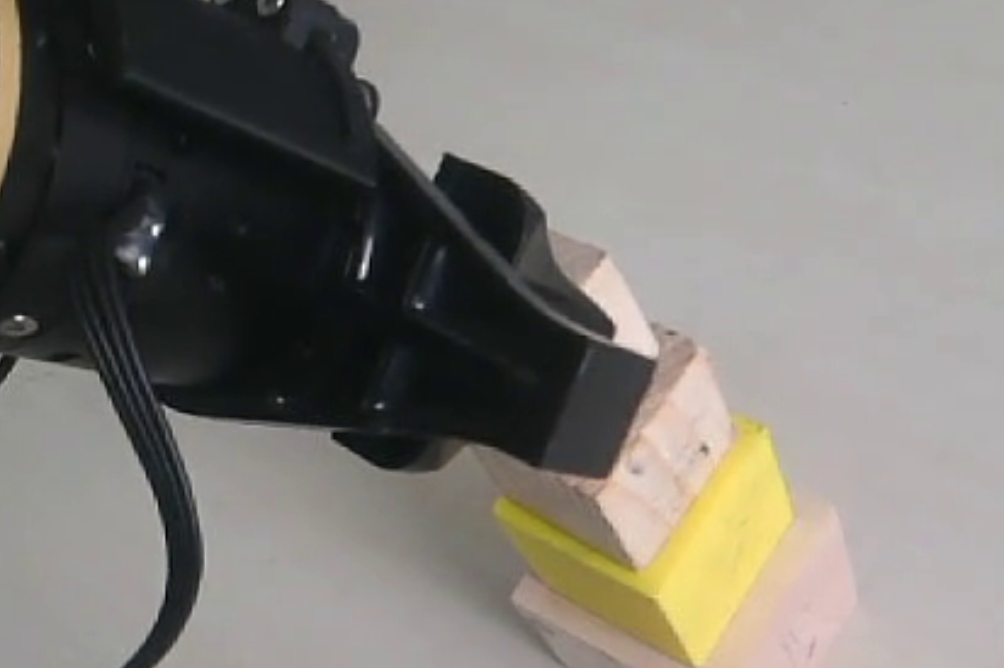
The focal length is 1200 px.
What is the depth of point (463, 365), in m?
0.233
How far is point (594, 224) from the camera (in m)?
0.595
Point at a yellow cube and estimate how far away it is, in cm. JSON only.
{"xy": [677, 606], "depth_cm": 34.5}
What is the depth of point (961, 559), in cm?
44.8
